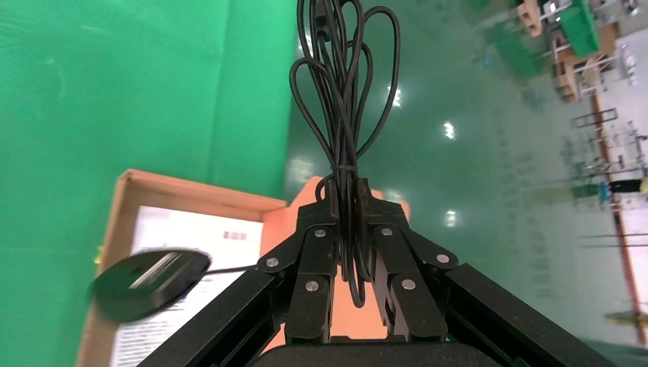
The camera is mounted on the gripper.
<question>Along the viewing direction, how far away is the box near (116, 221) (centimetres)? Number only.</question>
<answer>32.0</answer>
<question>Along the viewing direction, how far away is point (24, 288) (centimetres)? Number only.</question>
<answer>27.1</answer>
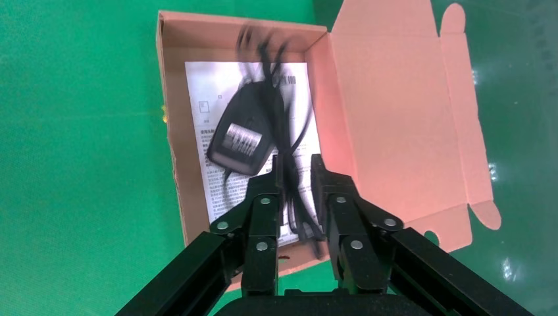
<question>Along the viewing direction, how far away is the black mouse near (242, 134) (centimetres)? Number only.</question>
<answer>28.0</answer>
<question>Along the viewing direction, how far away is the open cardboard box near (171, 131) (centimetres)? Number only.</question>
<answer>27.1</answer>
